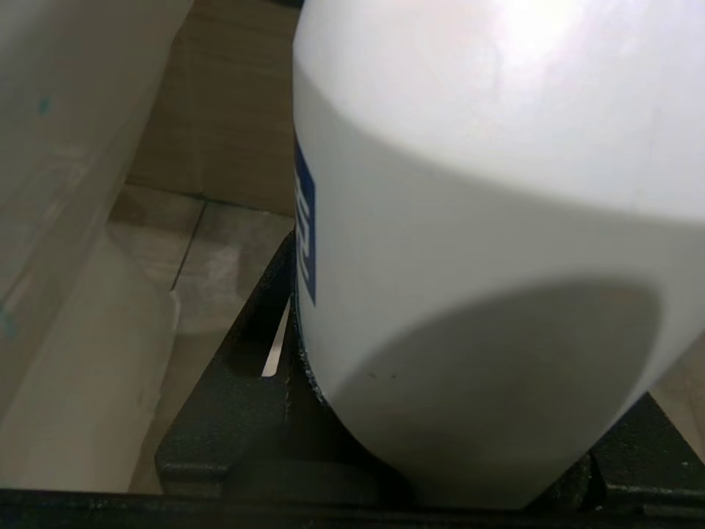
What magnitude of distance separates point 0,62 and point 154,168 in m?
0.525

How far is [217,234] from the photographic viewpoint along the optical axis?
2.009ft

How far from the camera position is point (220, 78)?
0.483m

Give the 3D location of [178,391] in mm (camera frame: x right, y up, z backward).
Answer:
(-184, -135, -501)

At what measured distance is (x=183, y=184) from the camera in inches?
24.37

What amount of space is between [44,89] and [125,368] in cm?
32.6

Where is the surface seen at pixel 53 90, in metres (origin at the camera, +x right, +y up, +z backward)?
(-0.081, 0.047, -0.129)

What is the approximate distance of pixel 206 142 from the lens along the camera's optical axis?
0.556 meters

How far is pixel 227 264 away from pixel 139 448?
8.99 inches

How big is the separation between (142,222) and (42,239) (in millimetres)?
488

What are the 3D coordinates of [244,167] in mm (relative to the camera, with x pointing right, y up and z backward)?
(-133, 120, -584)

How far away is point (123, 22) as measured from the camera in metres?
0.157

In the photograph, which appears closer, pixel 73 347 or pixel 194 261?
pixel 73 347

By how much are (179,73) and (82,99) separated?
38.5 centimetres

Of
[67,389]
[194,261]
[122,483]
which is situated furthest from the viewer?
[194,261]

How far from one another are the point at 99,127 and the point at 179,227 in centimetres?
46.8

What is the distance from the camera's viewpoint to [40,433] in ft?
0.949

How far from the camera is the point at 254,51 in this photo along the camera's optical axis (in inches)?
17.88

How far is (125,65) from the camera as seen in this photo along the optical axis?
16.5cm

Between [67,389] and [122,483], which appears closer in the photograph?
[67,389]

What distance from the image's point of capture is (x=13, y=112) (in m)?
0.116

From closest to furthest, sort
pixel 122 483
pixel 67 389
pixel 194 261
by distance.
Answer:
pixel 67 389, pixel 122 483, pixel 194 261
